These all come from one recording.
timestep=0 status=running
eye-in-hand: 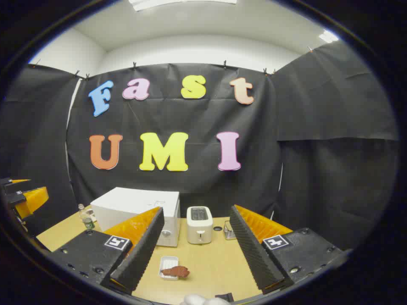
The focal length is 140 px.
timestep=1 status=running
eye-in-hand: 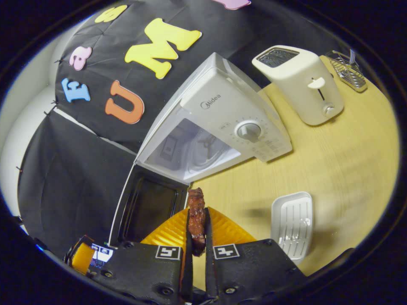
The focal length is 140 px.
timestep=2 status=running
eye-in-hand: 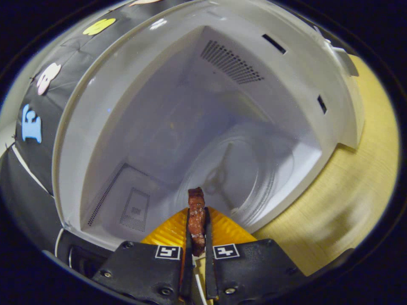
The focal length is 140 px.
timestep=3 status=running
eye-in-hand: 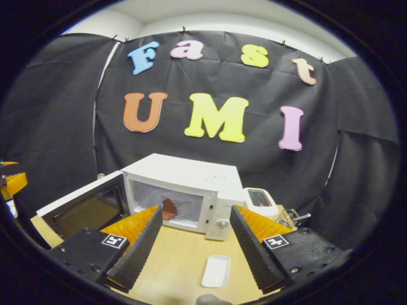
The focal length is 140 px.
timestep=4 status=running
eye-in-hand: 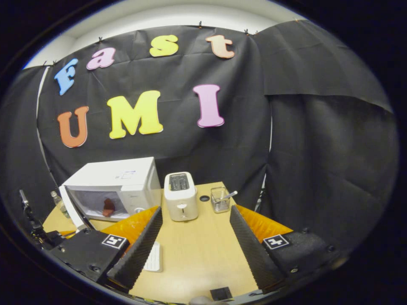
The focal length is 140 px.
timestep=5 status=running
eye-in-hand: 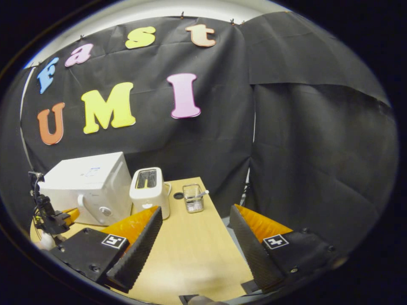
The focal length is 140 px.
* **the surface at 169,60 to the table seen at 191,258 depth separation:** 13 inches.
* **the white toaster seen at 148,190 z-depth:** 17 inches.
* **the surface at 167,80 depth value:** 27 inches.
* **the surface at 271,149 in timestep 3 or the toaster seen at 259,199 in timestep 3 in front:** The toaster seen at 259,199 in timestep 3.
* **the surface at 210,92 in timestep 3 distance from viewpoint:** 31 inches.
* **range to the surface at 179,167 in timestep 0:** 38 inches.
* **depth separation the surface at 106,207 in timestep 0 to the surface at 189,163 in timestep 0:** 21 inches.
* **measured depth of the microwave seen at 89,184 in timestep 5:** 12 inches.
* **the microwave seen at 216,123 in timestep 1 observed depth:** 9 inches.
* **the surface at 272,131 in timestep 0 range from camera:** 40 inches.
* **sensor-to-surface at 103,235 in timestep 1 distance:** 27 inches.
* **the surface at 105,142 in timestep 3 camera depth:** 34 inches.
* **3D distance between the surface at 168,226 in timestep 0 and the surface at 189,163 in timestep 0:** 22 inches.
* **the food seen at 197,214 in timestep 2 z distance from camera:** 4 inches.
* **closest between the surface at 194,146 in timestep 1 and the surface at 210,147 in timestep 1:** The surface at 210,147 in timestep 1.
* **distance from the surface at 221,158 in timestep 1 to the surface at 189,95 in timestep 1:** 10 inches.
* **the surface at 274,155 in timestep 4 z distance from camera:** 36 inches.
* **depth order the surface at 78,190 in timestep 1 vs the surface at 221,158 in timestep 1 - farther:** The surface at 78,190 in timestep 1.
